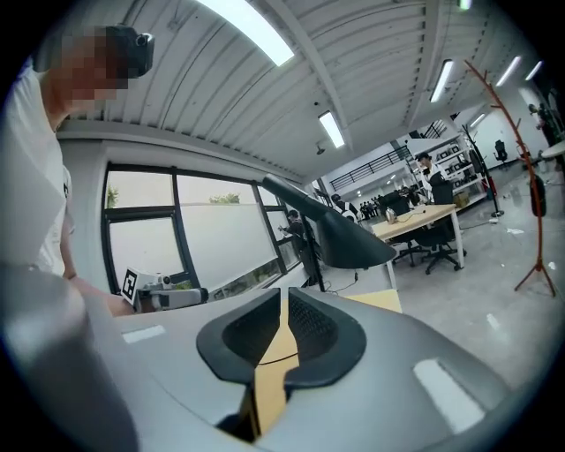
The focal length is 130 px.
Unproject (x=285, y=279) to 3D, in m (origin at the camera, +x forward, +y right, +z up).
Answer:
(2.380, 0.034, -1.072)

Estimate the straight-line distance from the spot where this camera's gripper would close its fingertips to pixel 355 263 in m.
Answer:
0.176

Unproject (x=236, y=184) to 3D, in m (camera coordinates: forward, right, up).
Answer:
(2.565, -0.968, 0.760)

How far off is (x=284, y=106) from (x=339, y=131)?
1.034m

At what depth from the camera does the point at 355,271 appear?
233.1 cm

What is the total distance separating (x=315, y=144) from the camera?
8.984ft

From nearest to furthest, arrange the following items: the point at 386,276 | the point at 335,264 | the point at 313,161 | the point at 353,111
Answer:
the point at 335,264 → the point at 386,276 → the point at 353,111 → the point at 313,161

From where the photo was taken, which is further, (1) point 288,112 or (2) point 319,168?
(2) point 319,168

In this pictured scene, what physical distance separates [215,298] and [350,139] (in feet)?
12.933

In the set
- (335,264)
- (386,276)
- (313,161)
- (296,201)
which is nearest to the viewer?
(335,264)

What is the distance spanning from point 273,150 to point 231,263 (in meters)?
2.289

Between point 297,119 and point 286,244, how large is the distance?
8.546 ft

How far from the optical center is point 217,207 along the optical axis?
2.038 m

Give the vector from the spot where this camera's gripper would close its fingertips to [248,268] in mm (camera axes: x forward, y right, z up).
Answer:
(1992, -577, -719)

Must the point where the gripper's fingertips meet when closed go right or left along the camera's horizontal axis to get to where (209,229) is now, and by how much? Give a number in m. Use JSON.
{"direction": "left", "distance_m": 1.080}

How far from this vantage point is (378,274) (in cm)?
182.3

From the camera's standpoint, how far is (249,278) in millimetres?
2067

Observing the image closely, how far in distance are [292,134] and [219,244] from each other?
7.586 ft

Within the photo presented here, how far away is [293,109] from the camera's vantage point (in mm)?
1670

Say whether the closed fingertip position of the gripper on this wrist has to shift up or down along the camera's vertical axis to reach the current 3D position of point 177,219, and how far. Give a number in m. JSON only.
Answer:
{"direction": "up", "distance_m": 0.089}

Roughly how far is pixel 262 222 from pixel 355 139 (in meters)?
3.100

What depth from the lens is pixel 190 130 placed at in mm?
1386

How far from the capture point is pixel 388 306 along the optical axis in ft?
1.155

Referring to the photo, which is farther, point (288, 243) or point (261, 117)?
point (288, 243)

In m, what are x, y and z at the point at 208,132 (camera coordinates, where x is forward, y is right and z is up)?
(1.578, -1.095, 1.308)

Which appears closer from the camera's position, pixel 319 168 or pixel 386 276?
pixel 386 276

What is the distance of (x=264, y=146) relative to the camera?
2.358 meters
